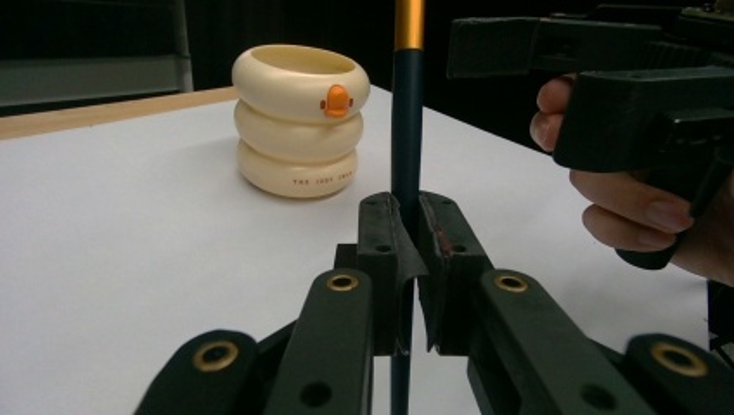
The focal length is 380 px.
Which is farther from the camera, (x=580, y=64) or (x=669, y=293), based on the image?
(x=669, y=293)

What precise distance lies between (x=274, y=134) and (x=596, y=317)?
0.831 ft

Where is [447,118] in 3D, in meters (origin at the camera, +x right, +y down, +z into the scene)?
(0.114, -0.128, 0.535)

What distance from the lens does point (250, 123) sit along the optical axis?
27.3cm

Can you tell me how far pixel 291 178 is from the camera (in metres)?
0.284

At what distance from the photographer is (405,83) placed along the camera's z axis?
86 millimetres

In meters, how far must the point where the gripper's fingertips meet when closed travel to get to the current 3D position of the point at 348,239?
0.161

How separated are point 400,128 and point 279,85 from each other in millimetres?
185

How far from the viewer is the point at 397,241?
0.240ft

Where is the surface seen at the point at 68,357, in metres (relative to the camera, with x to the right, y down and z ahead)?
(-0.137, 0.068, 0.171)

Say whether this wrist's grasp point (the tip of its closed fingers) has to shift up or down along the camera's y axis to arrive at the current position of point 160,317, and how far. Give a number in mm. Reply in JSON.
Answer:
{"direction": "down", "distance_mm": 50}

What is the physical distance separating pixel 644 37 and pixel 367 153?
10.55 inches

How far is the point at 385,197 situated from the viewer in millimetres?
91

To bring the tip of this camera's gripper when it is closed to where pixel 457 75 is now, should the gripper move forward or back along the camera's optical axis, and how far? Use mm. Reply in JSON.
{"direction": "forward", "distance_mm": 56}

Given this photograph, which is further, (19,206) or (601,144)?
(19,206)

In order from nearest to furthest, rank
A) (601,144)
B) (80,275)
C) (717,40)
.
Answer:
(601,144), (717,40), (80,275)

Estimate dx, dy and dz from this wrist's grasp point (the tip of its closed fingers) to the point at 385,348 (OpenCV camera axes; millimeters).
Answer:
(-6, 21, -37)

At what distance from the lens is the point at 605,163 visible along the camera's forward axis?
0.094 metres

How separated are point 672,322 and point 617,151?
242 millimetres

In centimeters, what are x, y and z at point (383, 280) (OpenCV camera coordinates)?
(0.3, 1.4, 7.1)

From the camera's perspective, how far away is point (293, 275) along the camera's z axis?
0.771 ft

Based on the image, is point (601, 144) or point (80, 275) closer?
point (601, 144)

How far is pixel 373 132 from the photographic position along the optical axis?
44.6 centimetres

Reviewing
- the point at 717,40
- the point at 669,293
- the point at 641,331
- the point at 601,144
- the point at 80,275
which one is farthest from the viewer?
the point at 669,293

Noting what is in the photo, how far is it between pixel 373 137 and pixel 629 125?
0.355m

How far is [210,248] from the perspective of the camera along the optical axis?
0.798 ft

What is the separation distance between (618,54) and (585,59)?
0.041 ft
